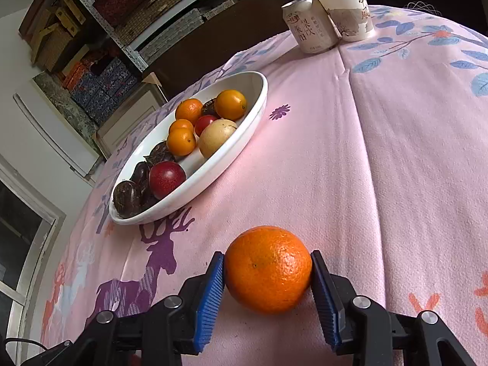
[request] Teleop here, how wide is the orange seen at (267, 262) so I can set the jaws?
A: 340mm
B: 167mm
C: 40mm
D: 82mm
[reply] C
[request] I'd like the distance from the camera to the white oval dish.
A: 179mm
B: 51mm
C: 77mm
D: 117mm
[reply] A
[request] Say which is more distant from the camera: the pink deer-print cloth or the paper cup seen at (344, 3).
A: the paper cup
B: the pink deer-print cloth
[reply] A
